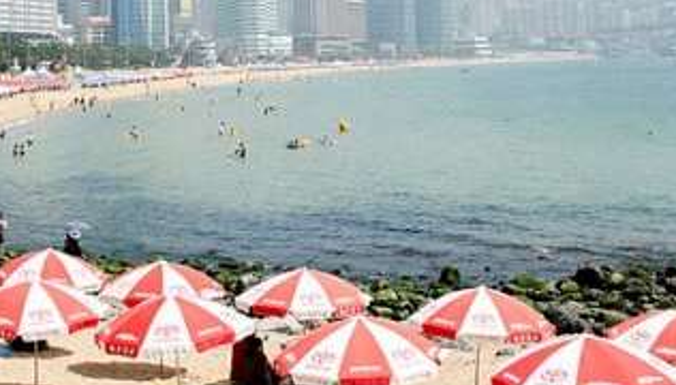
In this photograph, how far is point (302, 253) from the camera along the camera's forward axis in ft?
109

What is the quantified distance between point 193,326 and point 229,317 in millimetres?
820

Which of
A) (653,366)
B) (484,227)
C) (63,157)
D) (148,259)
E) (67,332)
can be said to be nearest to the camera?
(653,366)

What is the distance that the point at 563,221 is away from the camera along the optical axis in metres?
39.5

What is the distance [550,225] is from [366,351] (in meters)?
28.0

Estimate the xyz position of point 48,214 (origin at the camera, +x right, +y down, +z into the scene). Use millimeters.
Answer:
(-10823, 858, 40432)

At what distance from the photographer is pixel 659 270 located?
30.1 meters

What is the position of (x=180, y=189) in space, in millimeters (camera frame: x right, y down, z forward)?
(-6965, -133, 48288)

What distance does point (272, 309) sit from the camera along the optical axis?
15.1 meters

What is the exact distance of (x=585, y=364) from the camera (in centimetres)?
1072

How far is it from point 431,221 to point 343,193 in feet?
27.1

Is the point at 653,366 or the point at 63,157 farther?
the point at 63,157

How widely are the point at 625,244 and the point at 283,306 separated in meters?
22.2

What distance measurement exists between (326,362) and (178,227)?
2715cm

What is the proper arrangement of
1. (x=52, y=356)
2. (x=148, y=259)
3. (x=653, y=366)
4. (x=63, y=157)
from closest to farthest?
(x=653, y=366) → (x=52, y=356) → (x=148, y=259) → (x=63, y=157)

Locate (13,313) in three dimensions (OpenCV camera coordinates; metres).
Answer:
(-3.94, 1.47, 13.19)

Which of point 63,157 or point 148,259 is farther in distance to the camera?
point 63,157

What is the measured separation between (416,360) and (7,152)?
5505 cm

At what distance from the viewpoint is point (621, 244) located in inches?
1381

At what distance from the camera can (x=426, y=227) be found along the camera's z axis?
37.8 meters

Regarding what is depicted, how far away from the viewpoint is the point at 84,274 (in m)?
17.3

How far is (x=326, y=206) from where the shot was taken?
43054 mm

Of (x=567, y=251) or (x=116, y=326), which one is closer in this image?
(x=116, y=326)
